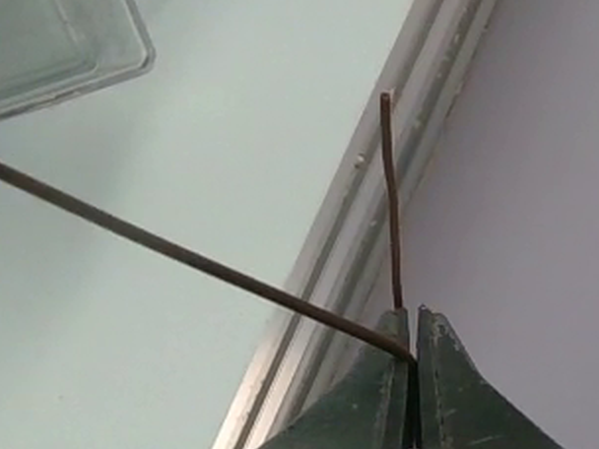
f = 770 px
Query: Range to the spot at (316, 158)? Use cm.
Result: 37.4 cm
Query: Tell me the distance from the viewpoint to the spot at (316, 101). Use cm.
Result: 37.1 cm
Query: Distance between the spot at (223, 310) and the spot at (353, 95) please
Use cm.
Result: 12.1 cm
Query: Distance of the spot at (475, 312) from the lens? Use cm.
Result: 35.9 cm
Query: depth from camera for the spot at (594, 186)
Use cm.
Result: 33.0 cm
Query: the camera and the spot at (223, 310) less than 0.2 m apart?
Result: No
